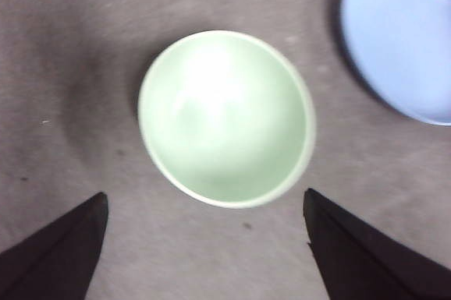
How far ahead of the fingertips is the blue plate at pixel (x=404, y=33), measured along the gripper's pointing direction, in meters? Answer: 0.298
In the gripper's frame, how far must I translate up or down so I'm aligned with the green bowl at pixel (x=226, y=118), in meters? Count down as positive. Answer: 0.041
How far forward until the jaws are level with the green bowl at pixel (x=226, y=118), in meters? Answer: 0.189
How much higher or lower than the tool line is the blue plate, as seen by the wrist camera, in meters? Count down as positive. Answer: -0.018
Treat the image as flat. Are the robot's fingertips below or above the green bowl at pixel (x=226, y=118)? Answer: below
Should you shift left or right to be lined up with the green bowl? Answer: right
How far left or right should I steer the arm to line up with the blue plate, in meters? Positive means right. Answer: 0.218
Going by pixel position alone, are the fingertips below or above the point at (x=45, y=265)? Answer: above
